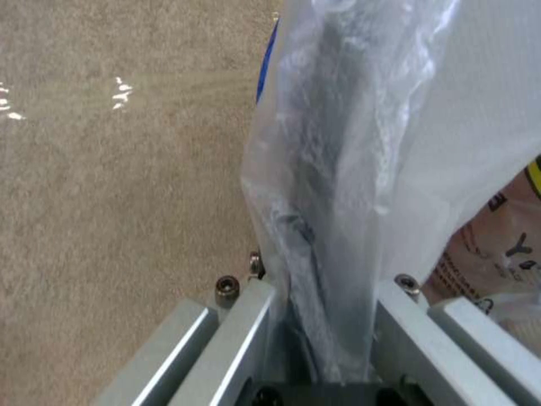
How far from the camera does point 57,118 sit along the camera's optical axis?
35.3 cm

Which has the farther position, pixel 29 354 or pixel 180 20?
pixel 180 20

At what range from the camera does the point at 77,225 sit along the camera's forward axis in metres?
0.33

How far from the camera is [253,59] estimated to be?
411mm

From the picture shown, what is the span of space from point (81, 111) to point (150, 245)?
165mm

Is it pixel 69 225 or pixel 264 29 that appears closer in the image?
pixel 69 225

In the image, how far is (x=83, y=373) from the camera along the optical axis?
0.30 metres

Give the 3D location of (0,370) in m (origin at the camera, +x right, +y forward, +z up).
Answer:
(-0.291, 0.293, -0.138)

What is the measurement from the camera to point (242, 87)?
1.306ft

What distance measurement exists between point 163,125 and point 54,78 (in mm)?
151

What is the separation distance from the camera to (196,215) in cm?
35.1

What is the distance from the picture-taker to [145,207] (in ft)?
1.13

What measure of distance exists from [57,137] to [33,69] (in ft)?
0.27

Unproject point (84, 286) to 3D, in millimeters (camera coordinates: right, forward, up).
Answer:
(-218, 317, -76)

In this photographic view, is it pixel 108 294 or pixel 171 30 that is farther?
pixel 171 30

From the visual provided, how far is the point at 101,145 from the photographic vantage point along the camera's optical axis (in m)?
0.35

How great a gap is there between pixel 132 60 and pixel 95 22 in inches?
2.78

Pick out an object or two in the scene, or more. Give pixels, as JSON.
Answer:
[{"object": "clear plastic bag", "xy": [360, 140]}]
